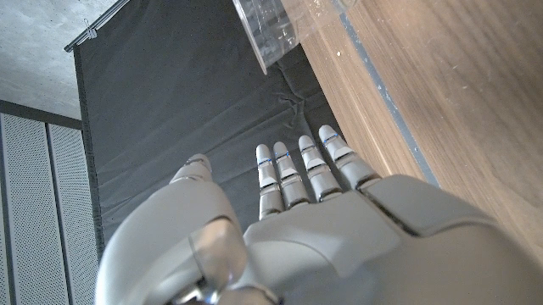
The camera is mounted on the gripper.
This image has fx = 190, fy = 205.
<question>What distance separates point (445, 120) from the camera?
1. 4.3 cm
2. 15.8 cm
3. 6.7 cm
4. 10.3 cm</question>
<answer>2</answer>
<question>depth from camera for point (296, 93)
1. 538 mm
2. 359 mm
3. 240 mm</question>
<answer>1</answer>
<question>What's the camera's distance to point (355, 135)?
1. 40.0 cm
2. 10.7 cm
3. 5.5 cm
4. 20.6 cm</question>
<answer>1</answer>
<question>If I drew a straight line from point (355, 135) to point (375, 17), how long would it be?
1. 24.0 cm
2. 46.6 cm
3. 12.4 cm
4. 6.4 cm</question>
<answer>1</answer>
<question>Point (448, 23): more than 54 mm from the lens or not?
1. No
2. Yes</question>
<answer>2</answer>
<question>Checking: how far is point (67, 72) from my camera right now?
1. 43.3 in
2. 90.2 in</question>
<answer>1</answer>
